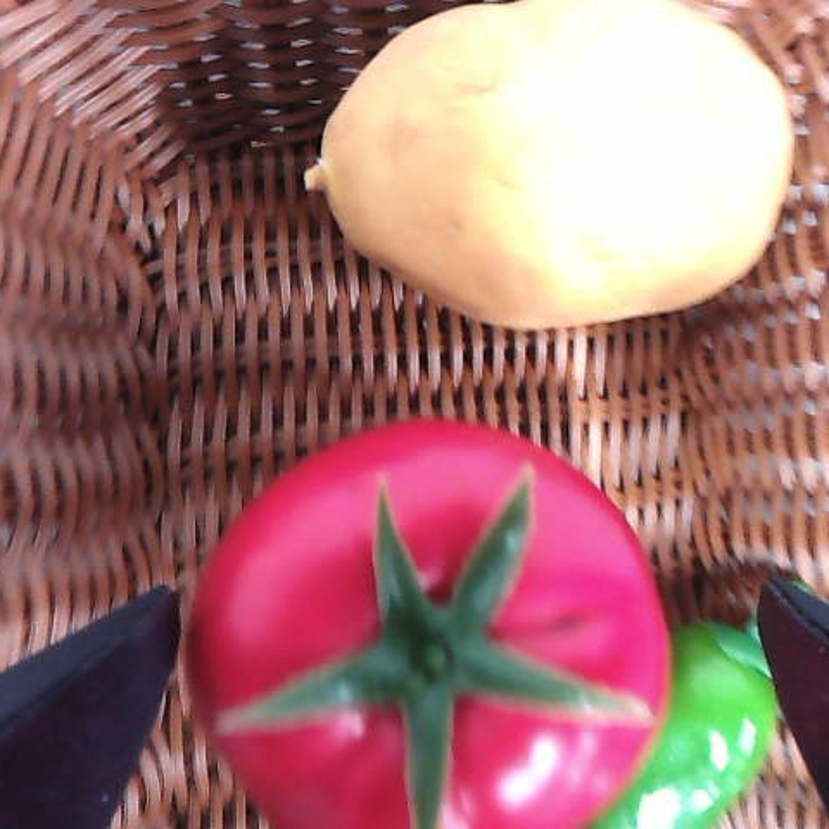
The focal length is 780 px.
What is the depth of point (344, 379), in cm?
19.3
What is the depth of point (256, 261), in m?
0.192
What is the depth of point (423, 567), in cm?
11.7
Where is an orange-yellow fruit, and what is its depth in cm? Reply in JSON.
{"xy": [572, 156], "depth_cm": 13.5}
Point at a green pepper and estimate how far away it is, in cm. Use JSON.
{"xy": [702, 733], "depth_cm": 16.4}
